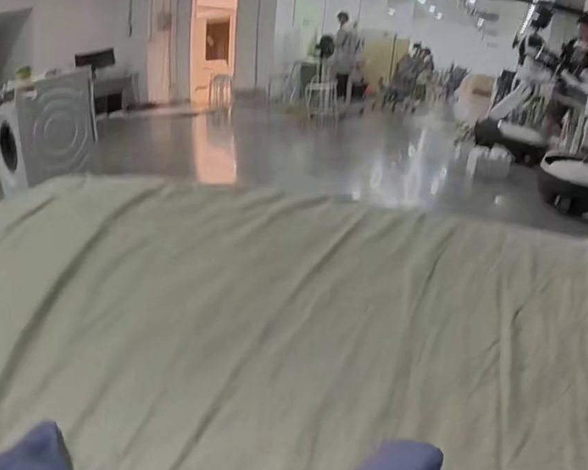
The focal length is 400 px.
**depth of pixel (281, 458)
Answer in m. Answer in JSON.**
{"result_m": 0.291}

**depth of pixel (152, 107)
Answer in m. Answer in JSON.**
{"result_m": 7.080}

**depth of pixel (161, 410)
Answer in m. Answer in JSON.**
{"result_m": 0.347}

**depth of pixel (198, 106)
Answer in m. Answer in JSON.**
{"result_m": 6.746}

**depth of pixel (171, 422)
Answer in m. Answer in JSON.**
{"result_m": 0.333}

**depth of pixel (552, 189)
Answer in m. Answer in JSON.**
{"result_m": 2.232}

